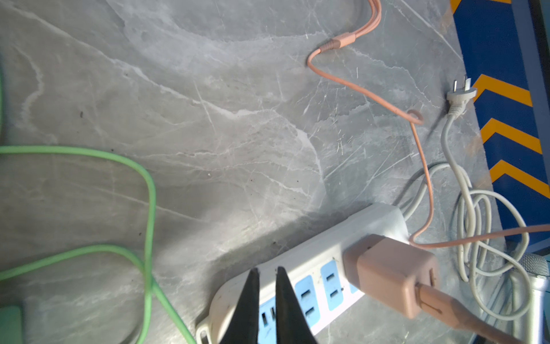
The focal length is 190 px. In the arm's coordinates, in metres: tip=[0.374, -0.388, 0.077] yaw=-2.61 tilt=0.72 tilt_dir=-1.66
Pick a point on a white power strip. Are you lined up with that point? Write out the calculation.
White power strip: pixel (312, 263)
Spot straight below the gripper: (235, 246)
Error right in the picture ≈ 0.050 m
Error up in the picture ≈ -0.011 m
Picture right, in the arm's axes = (cos(yaw), sin(yaw)) = (cos(-2.61), sin(-2.61)) = (-0.862, -0.507)
Picture up, in the arm's axes = (-sin(yaw), cos(yaw)) = (0.507, -0.862)
Move = error right × picture right + error up × picture up = 0.050 × (-0.862, -0.507) + (-0.011) × (0.507, -0.862) = (-0.049, -0.016) m
New position = tip + move = (0.374, -0.388) + (-0.049, -0.016) = (0.325, -0.404) m
Distance to move = √((-0.049)² + (-0.016)²) = 0.052 m
Lined up (within 0.02 m)? 0.052 ≥ 0.02, so no
